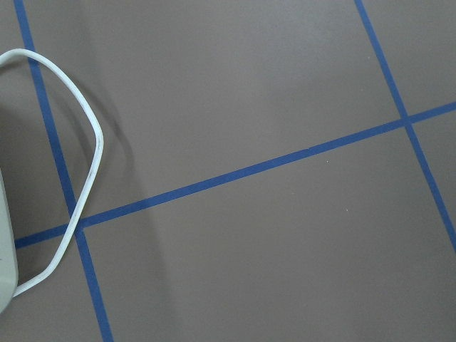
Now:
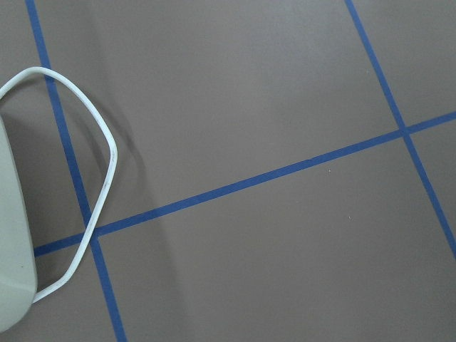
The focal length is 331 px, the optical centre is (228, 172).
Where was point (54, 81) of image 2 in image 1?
[38, 64]
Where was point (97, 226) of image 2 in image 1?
[83, 216]
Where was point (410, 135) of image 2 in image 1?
[412, 124]
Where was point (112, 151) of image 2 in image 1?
[98, 138]
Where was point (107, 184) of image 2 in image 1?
[92, 172]
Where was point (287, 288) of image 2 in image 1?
[281, 284]
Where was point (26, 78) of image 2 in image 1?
[9, 61]
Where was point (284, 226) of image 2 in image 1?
[279, 219]
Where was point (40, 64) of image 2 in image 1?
[23, 46]
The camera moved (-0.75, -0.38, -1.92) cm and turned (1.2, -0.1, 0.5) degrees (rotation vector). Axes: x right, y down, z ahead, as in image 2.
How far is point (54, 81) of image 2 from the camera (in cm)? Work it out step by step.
Match in image 1: (38, 64)
Lens distortion: small
With the camera's turn undone = (38, 64) rotated by (-1.2, 0.1, -0.5) degrees = (39, 73)
Parallax in x = 39 − 54 = -15 px
Pixels from centre = 39 − 228 = -189 px
Depth = (focal length × move right − pixels from centre × move ahead) / parallax = (331 × (-0.75) − (-189) × (-1.92)) / (-15) = (-248.25 − 362.88) / (-15) = -611.13 / (-15) = 40.7 cm
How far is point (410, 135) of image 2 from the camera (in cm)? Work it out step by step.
Match in image 1: (412, 124)
Lens distortion: small
With the camera's turn undone = (412, 124) rotated by (-1.2, 0.1, -0.5) degrees = (412, 129)
Parallax in y = 129 − 135 = -6 px, too small to triangulate
Depth by eye ≈ 43.5 cm
